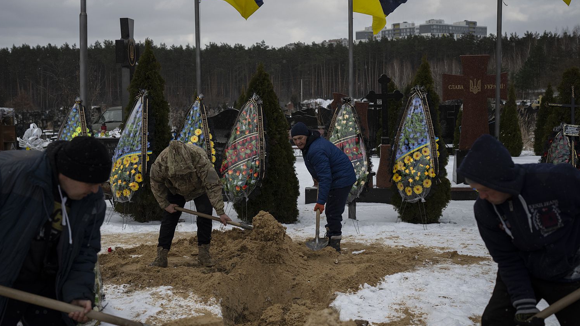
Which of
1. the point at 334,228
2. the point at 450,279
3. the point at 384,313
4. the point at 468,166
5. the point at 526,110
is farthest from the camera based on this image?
the point at 526,110

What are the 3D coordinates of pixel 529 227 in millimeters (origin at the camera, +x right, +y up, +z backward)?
(1267, -341, -2724)

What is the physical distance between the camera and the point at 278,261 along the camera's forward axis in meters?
5.53

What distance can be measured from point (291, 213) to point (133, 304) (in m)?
4.21

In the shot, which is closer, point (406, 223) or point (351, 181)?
point (351, 181)

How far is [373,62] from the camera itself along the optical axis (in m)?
53.7

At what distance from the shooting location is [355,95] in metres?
51.3

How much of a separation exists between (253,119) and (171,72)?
4492 cm

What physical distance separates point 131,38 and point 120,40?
252mm

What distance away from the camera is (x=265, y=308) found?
4.96m

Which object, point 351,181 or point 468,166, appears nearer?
point 468,166

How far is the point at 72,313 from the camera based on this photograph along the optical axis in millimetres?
2664

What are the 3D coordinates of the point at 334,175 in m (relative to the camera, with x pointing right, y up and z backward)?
(0.58, -0.17, -6.51)

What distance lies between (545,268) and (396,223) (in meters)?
5.69

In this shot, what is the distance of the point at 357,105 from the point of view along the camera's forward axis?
57.4 ft

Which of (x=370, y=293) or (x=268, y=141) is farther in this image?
(x=268, y=141)

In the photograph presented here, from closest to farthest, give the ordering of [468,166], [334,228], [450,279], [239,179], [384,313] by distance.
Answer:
[468,166]
[384,313]
[450,279]
[334,228]
[239,179]

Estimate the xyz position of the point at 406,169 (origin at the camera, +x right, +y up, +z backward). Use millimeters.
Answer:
(1901, -108, -8251)

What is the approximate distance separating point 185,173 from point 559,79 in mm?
36567

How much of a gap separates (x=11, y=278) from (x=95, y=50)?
5134 centimetres

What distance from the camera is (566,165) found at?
9.25ft

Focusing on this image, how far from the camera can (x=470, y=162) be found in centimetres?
268

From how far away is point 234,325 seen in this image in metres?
4.43
